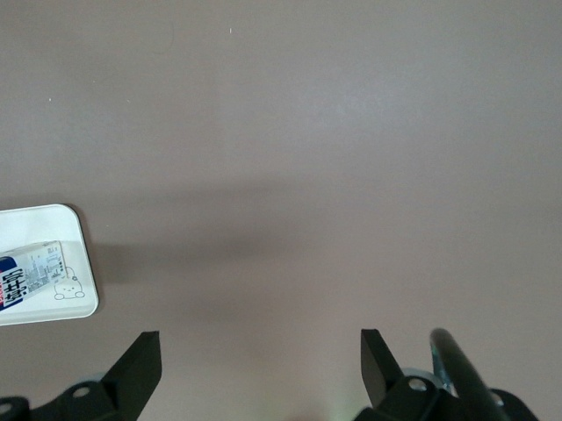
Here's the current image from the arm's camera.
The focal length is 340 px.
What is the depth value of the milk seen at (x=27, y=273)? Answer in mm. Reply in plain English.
Estimated at 537 millimetres.
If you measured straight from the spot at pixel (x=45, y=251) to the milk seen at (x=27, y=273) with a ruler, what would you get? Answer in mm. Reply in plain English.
About 59 millimetres apart.
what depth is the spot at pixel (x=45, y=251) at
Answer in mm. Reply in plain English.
It's about 587 millimetres away.
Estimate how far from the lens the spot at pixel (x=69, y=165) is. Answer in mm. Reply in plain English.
Maybe 590 millimetres.
